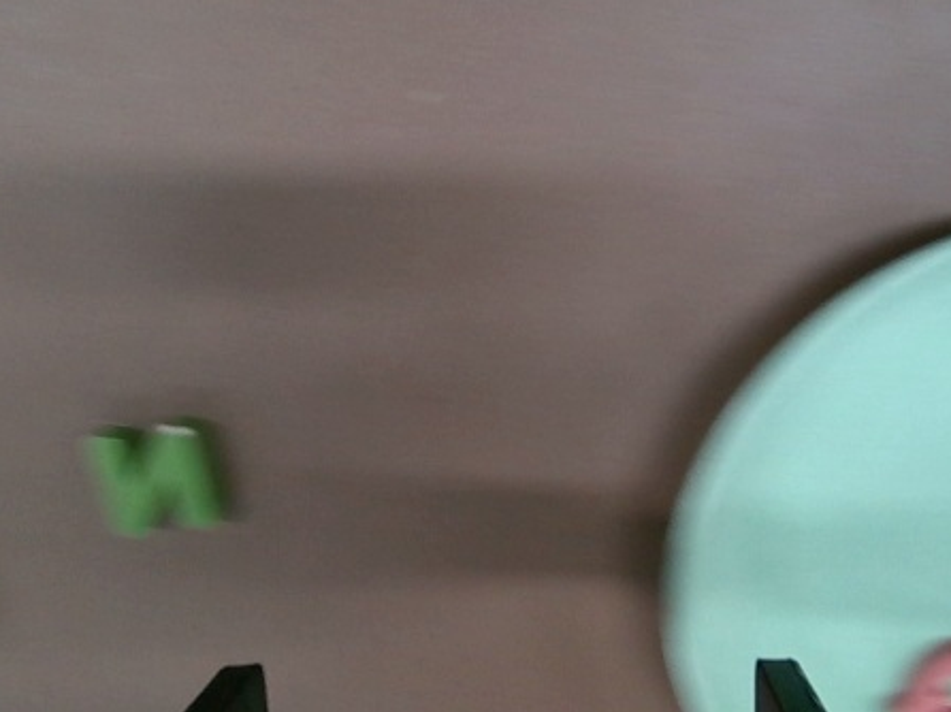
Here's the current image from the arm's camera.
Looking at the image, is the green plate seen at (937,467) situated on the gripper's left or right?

right

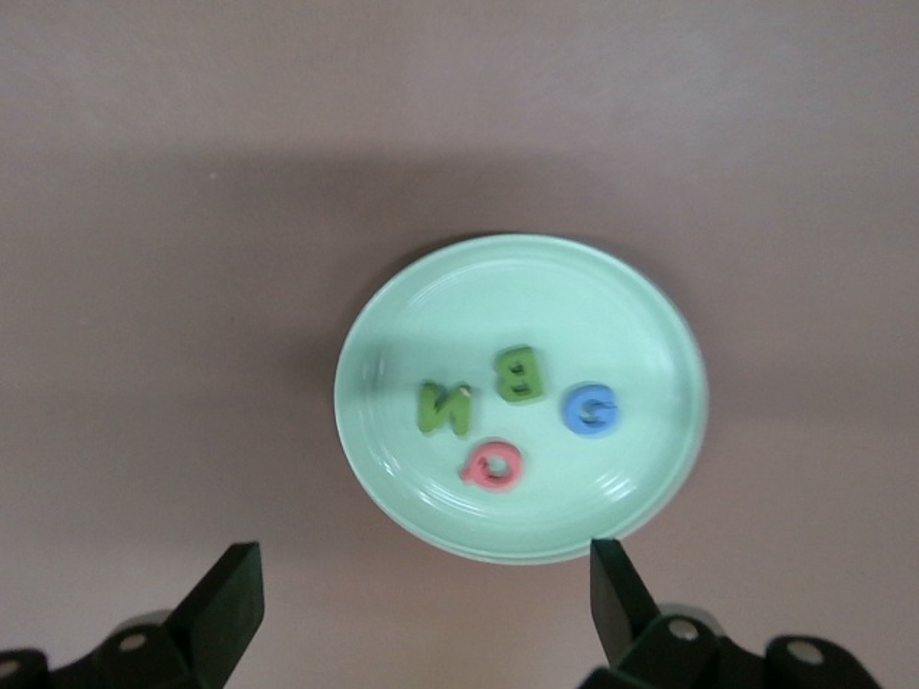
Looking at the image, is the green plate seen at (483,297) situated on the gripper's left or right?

right

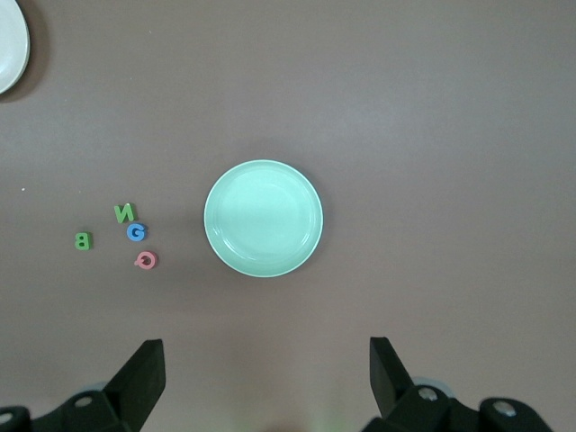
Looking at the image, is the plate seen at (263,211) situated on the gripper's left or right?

left

